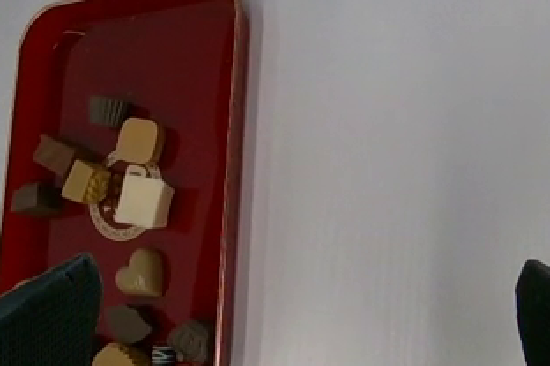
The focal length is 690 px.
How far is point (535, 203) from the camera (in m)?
0.299
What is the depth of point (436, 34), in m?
0.331
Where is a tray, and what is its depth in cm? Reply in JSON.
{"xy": [193, 88], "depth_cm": 39.2}
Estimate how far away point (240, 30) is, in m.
0.363
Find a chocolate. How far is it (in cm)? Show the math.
Location: (140, 199)
Edges: (138, 228), (149, 176)
Size in the image = √((149 − 138)² + (228 − 176)²) = 53 px
Actual size ≈ 2.9 cm
Depth = focal length × actual size ÷ size in the image = 690 × 2.9 ÷ 53 = 37.8 cm
